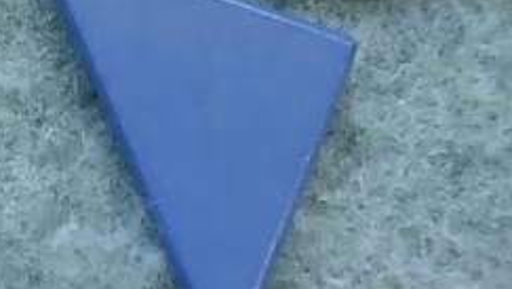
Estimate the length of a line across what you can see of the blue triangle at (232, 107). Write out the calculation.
Real span ~ 3.2 cm
Edge pixels: (127, 154), (352, 54)
Span in the image = sqrt((352 - 127)**2 + (154 - 54)**2) = 246 px
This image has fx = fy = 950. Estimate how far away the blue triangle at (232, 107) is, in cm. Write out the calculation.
Distance from the camera = focal length * real span / span in the image = 950 * 3.2 / 246 = 12.4 cm
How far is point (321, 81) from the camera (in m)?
0.125
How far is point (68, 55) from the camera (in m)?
0.138
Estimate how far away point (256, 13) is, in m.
0.127
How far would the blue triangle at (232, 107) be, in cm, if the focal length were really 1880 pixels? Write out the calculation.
Distance from the camera = focal length * real span / span in the image = 1880 * 3.2 / 246 = 24.5 cm
